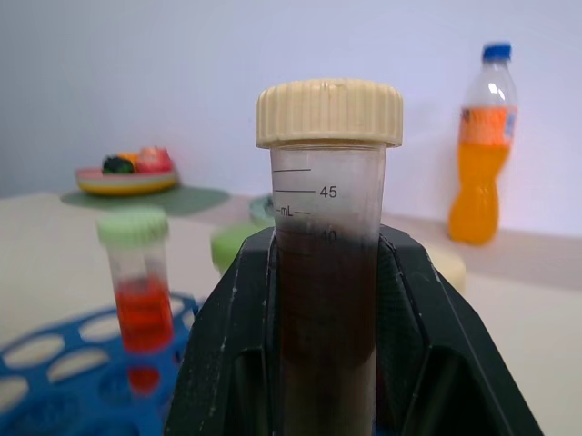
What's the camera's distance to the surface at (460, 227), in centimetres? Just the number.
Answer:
48.1
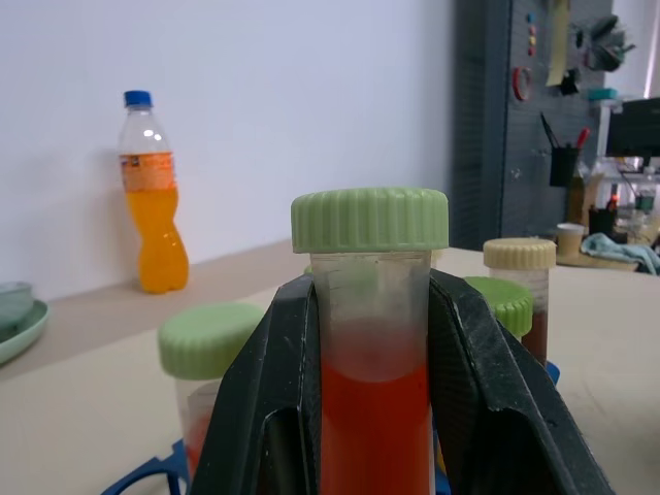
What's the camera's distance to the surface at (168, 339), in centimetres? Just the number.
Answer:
12.1
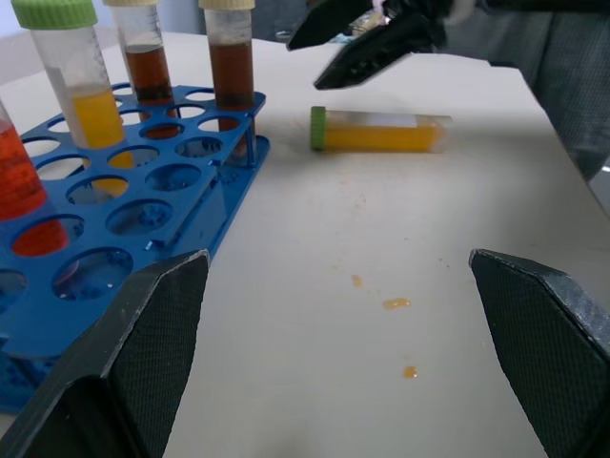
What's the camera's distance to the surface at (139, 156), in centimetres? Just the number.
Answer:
23.0
